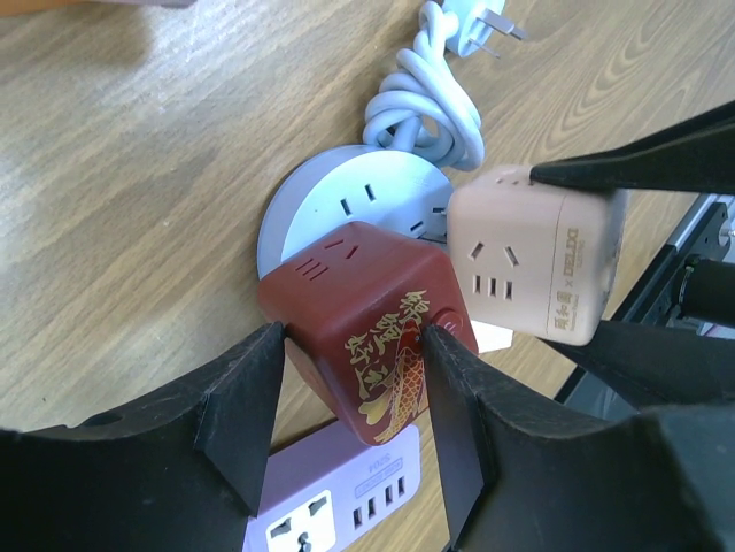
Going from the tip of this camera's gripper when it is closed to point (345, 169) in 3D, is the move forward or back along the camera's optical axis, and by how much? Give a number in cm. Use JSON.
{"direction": "forward", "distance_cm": 3.4}

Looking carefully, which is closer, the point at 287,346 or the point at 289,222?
the point at 287,346

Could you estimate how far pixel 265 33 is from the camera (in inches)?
7.31

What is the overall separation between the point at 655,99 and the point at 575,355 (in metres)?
0.306

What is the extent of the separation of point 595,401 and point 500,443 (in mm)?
405

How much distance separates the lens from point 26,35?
0.145m

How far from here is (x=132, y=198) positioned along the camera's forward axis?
6.75 inches

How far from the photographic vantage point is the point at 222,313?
0.201 m

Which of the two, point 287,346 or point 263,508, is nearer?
point 287,346

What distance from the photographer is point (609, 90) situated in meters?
0.329

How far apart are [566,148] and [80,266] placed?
30.0 centimetres

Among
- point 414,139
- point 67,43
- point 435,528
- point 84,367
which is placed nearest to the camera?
point 67,43

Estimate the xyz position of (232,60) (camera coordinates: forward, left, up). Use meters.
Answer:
(0.181, 0.056, 0.090)

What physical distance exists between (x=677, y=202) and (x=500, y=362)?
0.265 metres

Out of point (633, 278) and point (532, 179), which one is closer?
point (532, 179)

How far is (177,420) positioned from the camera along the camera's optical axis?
2.84 inches

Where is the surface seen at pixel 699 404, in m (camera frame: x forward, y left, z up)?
(0.136, -0.101, -0.037)

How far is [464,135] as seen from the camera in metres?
0.194

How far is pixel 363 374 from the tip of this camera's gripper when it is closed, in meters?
0.017

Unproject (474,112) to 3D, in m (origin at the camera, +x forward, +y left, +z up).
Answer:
(0.202, -0.047, 0.077)

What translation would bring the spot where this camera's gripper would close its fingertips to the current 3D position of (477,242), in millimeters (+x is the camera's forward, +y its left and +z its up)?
(20, -46, 31)

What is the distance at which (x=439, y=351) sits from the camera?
0.122m

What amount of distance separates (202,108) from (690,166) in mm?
168

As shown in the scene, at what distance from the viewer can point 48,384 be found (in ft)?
0.554

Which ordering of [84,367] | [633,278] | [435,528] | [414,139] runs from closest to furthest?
[84,367] → [414,139] → [435,528] → [633,278]

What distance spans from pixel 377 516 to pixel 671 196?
392 millimetres

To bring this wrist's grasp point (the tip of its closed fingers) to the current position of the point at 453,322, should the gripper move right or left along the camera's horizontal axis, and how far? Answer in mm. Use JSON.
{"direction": "right", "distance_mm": 34}
